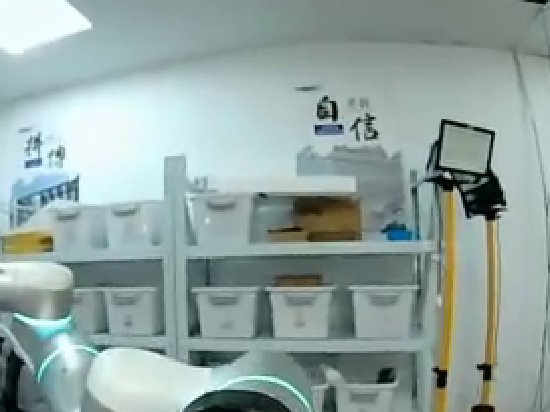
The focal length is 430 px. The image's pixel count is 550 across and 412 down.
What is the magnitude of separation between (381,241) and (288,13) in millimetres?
1331

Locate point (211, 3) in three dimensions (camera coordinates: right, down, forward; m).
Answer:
(-0.299, -1.092, 2.074)

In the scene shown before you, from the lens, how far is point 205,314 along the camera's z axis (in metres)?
1.811

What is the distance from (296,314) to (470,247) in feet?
3.622

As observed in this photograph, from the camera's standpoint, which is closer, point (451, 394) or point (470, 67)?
point (451, 394)

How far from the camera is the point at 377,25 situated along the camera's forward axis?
230.4 cm

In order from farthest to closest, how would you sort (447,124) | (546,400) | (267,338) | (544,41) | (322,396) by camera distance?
(544,41), (546,400), (267,338), (322,396), (447,124)

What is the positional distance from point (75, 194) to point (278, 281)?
147.9 cm

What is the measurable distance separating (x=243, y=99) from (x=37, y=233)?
1.406 metres

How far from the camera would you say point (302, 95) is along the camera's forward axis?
2.475 m

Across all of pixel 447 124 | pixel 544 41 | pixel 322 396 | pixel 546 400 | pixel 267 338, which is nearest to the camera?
pixel 447 124

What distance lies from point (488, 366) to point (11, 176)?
3177mm

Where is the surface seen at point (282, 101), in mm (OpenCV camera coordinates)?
(51, -618, 2481)

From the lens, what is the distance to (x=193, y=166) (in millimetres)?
2477

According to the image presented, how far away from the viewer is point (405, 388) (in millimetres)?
2074

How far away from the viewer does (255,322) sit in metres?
1.833

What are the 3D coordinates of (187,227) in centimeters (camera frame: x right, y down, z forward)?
(-39.9, 9.3, 191.7)

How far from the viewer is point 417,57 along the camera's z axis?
2.434 metres

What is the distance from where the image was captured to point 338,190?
192.9cm

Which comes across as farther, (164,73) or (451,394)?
(164,73)

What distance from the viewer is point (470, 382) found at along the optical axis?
204.4 centimetres

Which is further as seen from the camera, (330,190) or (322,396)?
(330,190)

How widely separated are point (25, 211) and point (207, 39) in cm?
165.2
